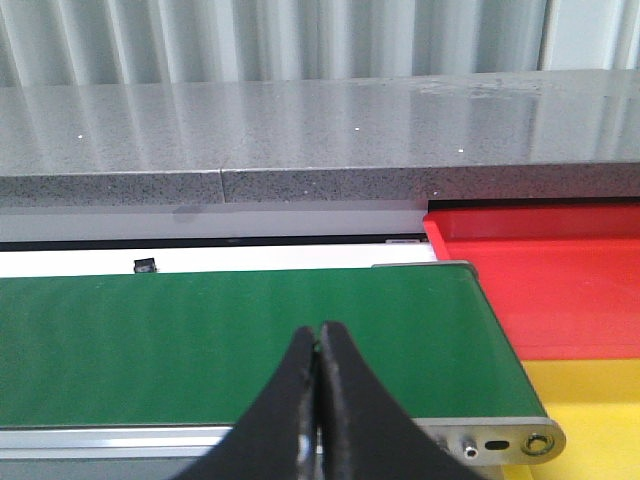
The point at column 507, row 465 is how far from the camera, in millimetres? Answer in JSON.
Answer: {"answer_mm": 247}
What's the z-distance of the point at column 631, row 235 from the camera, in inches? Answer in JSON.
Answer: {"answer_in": 21.0}
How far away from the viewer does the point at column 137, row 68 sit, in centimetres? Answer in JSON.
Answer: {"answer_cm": 111.4}
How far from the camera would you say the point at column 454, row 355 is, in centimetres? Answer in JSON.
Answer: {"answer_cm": 28.5}
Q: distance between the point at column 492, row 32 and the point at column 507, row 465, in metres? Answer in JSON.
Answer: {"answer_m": 1.003}
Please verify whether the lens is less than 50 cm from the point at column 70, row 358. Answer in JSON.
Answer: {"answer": true}
